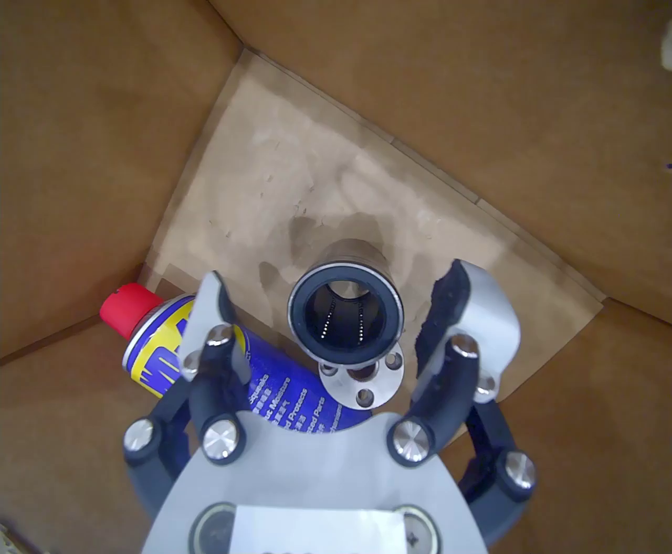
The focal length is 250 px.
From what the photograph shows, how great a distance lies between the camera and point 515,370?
0.170 meters

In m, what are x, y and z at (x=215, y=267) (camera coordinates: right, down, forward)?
(-0.085, 0.000, 0.188)

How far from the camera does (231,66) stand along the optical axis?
0.489ft

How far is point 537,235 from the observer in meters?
0.141

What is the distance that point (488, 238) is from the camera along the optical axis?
0.153m

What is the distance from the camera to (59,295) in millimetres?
138

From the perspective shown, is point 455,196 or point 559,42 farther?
point 455,196

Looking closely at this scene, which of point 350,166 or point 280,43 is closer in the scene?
point 280,43

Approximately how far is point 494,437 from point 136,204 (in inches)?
8.13

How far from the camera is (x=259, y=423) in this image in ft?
0.206

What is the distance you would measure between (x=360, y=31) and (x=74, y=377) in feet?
0.735

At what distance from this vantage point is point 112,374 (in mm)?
155

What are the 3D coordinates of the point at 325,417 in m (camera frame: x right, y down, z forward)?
(-0.002, 0.089, 0.147)

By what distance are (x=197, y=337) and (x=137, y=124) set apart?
0.115m

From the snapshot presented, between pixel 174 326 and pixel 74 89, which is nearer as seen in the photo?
pixel 74 89

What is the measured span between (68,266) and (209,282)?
0.101m

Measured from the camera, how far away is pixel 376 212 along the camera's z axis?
0.161 m

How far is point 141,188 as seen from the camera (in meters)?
0.149

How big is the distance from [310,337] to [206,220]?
0.400 ft

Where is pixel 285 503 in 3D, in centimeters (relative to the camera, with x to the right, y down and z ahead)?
(-0.9, 4.8, 4.9)

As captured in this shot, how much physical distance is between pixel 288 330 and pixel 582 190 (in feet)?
0.582

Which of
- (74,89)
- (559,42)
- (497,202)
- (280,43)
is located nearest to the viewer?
(559,42)

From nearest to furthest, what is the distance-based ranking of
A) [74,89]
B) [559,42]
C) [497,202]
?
[559,42] < [74,89] < [497,202]
